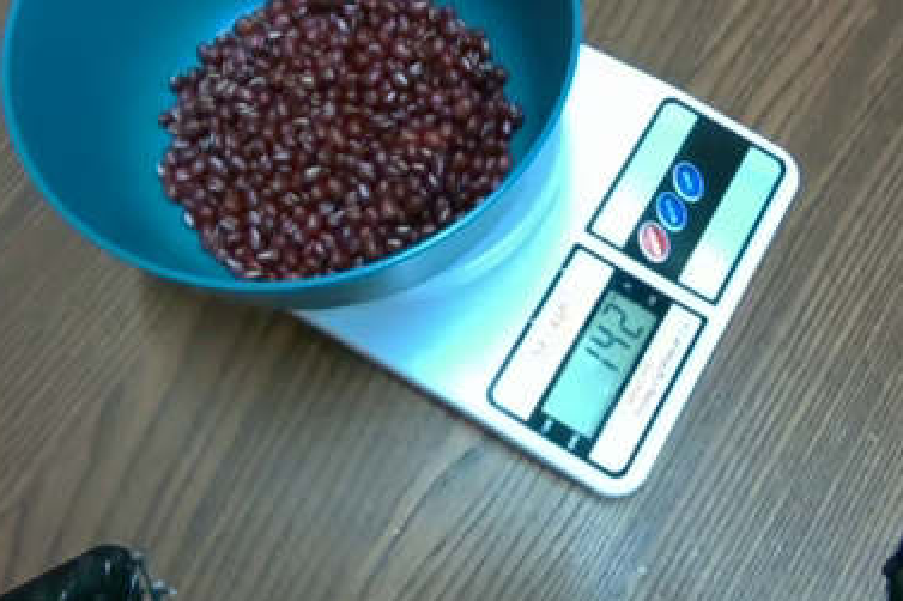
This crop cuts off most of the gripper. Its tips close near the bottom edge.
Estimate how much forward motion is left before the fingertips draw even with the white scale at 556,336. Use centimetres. 17.6 cm ahead.
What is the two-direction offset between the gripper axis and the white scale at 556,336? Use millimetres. Move the gripper 11 mm to the right and 55 mm down.
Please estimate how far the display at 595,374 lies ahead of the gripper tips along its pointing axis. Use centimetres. About 16.8 cm along the axis.
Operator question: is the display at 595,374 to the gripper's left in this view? no
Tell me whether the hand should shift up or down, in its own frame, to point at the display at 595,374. In gripper coordinates, the vertical direction toward the display at 595,374 is down.
